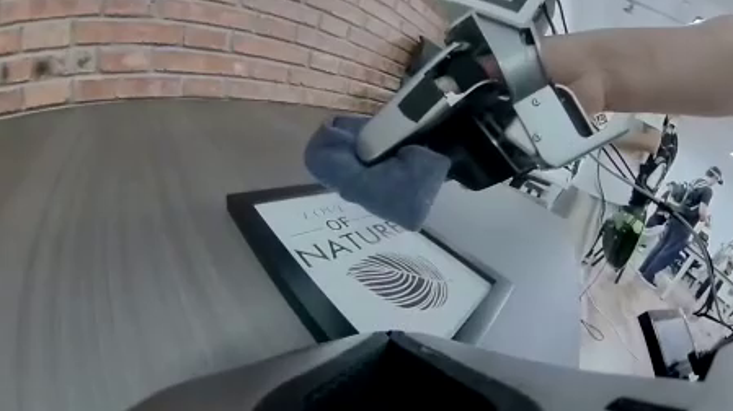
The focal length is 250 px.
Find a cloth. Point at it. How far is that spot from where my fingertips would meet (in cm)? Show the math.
Where the fingertips would meet: at (400, 328), depth ≈ 11.0 cm
Cloth: at (376, 172), depth ≈ 17.5 cm
Forward = object depth − fingertip depth = 17.5 − 11.0 = 6.5 cm
Right of the fingertips ≈ -1.3 cm
Down from the fingertips ≈ -8.4 cm
Distance = √(forward² + right² + down²) = √(6.5² + (-1.3)² + (-8.4)²) = 10.7 cm
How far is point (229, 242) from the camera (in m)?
0.156
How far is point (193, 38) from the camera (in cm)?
40.5
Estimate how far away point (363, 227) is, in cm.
21.4
